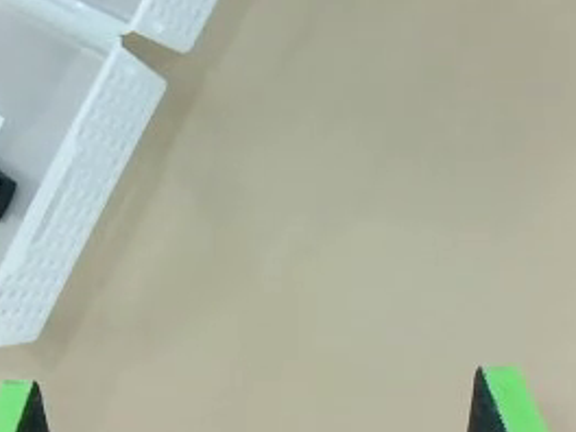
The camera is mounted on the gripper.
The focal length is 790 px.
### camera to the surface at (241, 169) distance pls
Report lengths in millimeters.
463mm

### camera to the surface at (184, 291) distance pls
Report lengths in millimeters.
467mm

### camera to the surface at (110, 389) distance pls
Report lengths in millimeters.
478mm

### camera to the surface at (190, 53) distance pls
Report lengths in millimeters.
488mm

